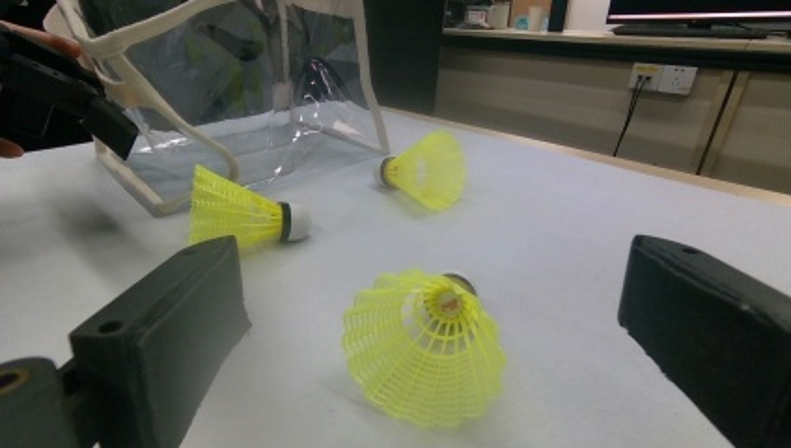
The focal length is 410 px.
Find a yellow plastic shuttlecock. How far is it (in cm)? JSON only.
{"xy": [420, 344], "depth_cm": 19.3}
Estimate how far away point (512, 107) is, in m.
1.801
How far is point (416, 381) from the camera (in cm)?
17.4
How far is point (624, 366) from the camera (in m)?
0.187
